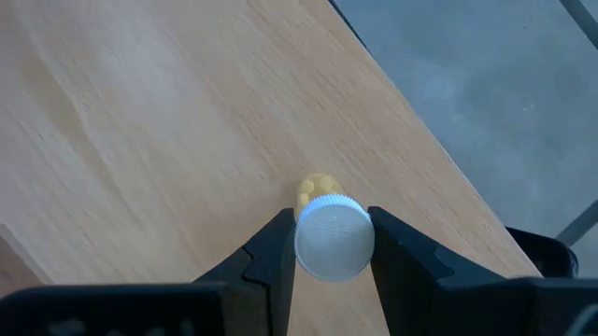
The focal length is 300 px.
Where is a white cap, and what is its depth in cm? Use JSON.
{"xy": [334, 228], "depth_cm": 9.2}
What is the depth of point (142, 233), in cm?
15.1
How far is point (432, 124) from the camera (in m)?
1.172
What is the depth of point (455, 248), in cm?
16.8
